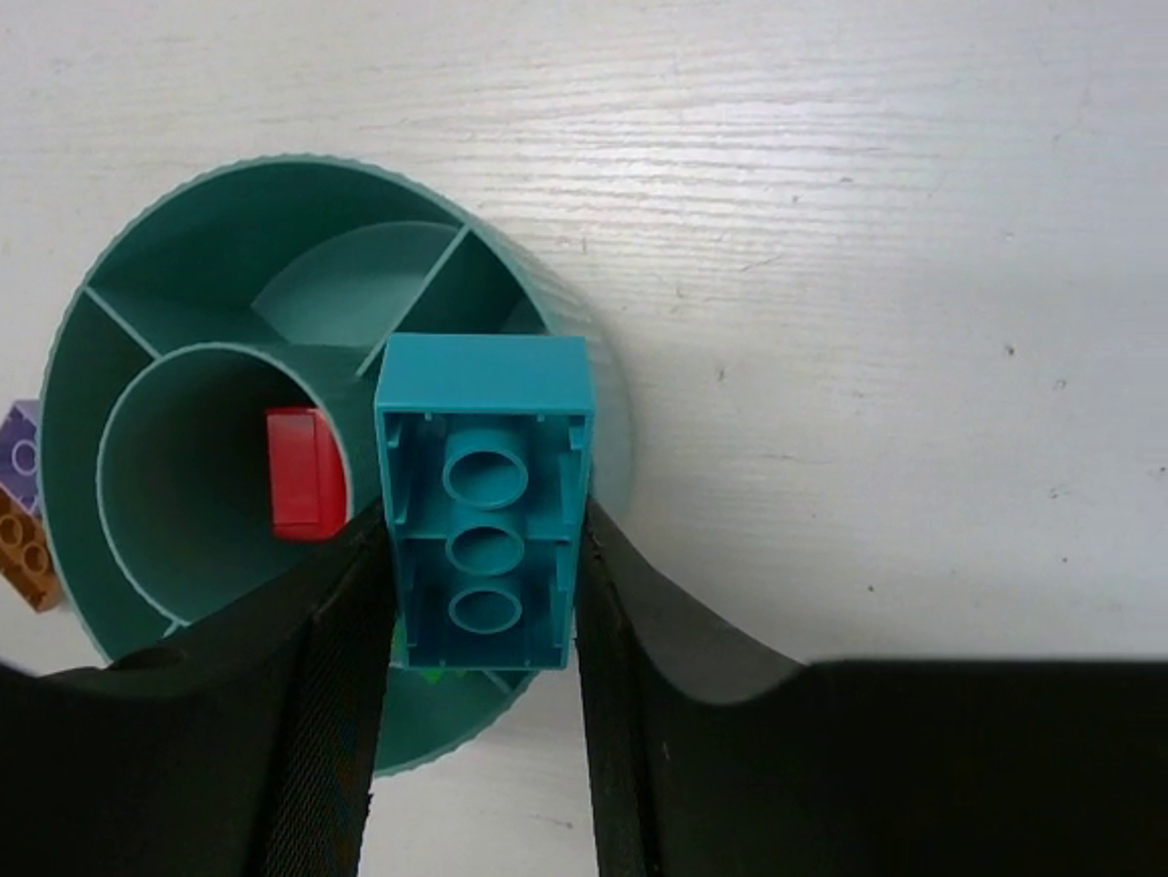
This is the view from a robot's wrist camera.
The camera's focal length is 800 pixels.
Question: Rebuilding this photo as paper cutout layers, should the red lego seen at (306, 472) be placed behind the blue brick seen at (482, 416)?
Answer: yes

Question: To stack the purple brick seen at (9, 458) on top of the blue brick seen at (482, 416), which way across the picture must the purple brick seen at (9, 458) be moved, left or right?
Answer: right

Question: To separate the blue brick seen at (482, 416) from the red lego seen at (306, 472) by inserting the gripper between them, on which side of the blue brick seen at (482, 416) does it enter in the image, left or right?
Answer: left

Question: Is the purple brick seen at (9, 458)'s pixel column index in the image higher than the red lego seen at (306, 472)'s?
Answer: no

